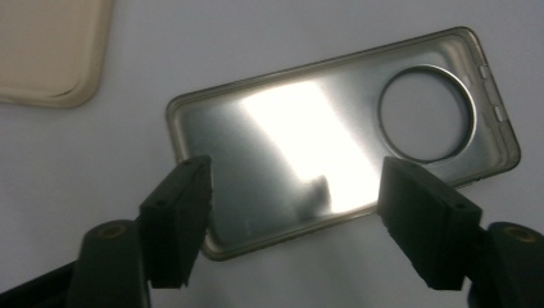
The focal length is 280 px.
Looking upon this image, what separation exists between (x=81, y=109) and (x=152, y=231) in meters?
0.11

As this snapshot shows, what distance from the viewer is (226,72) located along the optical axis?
0.14 m

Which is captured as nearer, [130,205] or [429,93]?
[130,205]

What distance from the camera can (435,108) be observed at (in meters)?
0.15

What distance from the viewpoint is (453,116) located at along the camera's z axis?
0.506ft

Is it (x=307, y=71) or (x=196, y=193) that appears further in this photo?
(x=307, y=71)

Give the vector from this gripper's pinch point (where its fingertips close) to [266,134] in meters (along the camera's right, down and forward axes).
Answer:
(-0.012, -0.017, 0.031)

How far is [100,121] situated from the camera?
0.14 meters

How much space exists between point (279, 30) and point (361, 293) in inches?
5.63

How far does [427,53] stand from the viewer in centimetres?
15.7

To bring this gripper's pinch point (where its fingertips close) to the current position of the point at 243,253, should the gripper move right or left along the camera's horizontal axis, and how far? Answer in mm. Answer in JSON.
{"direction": "left", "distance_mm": 23}

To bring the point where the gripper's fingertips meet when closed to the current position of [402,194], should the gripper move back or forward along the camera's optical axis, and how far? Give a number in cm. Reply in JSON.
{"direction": "back", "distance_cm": 2.6}

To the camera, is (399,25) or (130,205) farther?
(399,25)

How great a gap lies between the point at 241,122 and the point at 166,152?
0.04 m

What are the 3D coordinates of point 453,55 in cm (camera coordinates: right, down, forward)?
(10.4, -5.6, 15.9)

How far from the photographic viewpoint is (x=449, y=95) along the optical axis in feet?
0.51

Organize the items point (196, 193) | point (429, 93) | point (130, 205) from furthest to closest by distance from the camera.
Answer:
point (429, 93) > point (130, 205) > point (196, 193)

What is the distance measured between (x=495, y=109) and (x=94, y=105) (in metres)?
0.21

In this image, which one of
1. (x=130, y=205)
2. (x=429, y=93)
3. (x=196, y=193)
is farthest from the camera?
(x=429, y=93)

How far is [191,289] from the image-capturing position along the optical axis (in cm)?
13.2

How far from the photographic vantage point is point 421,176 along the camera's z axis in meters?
0.08

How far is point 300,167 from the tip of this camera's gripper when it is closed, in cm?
3.2

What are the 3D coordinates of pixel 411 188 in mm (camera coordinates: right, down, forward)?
(41, 10, 82)

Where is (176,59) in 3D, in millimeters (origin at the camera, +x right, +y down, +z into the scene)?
(-49, -48, 143)

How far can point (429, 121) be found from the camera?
153mm

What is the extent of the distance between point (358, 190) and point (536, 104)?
0.388 ft

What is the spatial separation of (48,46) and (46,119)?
0.119 ft
